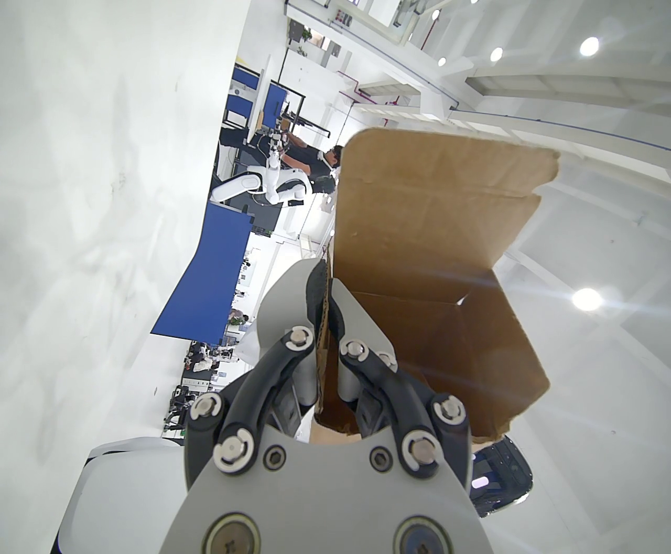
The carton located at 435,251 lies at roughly 0.17 m from the camera.
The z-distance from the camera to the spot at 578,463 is 3.53 m.
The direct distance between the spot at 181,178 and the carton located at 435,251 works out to 0.37 m.
